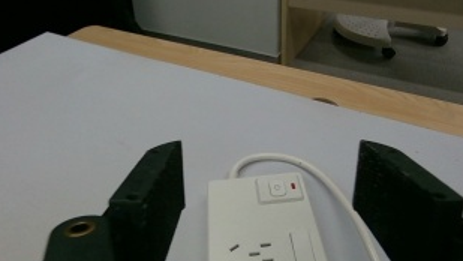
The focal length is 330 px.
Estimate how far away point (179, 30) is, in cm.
175.8
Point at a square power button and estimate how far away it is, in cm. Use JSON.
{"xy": [279, 188], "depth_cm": 27.8}
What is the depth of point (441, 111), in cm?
41.4
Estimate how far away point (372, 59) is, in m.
1.697
